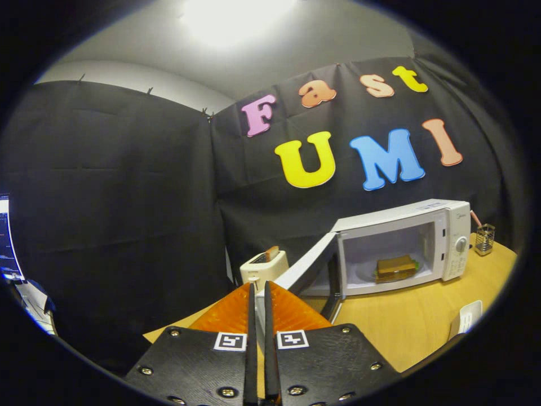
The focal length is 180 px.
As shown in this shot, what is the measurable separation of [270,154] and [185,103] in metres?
1.34

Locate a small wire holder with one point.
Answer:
(484,238)

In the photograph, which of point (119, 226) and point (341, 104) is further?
point (341, 104)

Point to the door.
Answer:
(309, 265)

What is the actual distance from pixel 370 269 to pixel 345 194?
0.45 m

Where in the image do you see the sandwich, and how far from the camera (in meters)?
(395, 268), 0.392 meters

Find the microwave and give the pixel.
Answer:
(402, 246)

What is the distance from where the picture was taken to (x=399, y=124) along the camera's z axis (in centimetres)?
68.0

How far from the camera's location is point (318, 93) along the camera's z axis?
88.4cm

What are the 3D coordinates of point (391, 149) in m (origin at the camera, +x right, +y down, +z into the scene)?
(0.586, -0.300, 0.713)

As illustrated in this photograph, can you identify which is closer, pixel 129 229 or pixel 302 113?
pixel 129 229

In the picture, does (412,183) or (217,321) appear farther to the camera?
(412,183)

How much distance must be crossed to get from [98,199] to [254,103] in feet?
3.65

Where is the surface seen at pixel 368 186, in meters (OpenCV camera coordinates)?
(0.458, -0.089, 0.778)

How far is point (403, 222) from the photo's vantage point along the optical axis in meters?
0.36

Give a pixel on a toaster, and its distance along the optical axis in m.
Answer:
[264, 268], 0.518 m

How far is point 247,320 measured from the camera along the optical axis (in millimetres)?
84

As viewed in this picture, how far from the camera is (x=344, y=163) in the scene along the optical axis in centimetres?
83.1

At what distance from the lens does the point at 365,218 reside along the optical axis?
517 millimetres

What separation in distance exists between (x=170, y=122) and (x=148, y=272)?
3.156ft

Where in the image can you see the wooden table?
(399, 327)

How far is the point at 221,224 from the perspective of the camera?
3.576ft

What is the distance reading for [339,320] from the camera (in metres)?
0.34
